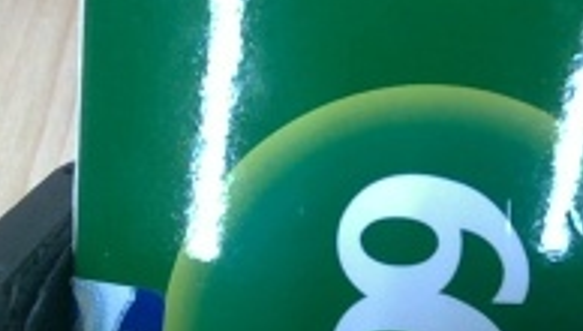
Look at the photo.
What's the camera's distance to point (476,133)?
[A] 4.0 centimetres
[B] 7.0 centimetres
B
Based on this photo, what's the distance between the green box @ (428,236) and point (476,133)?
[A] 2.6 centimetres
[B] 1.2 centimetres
B
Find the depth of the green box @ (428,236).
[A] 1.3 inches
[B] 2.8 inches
B
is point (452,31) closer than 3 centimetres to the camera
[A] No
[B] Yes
A
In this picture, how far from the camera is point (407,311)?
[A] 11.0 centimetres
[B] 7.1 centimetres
B
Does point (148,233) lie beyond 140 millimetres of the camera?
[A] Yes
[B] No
B
